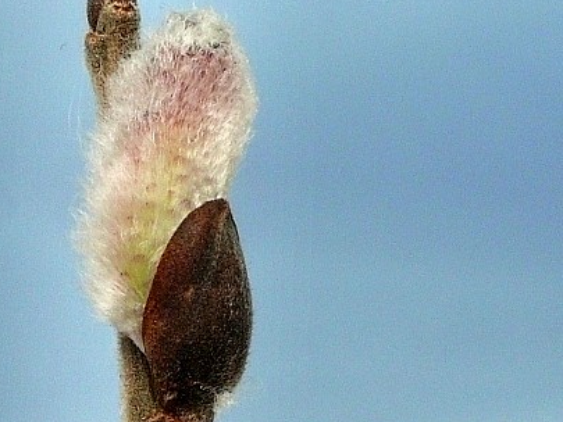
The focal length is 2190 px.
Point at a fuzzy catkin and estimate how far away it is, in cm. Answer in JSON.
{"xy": [160, 154], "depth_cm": 10.3}
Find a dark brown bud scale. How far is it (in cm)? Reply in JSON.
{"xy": [198, 313], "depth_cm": 10.0}
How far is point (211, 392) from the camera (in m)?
0.103
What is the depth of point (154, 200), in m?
0.102
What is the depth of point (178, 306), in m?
0.100
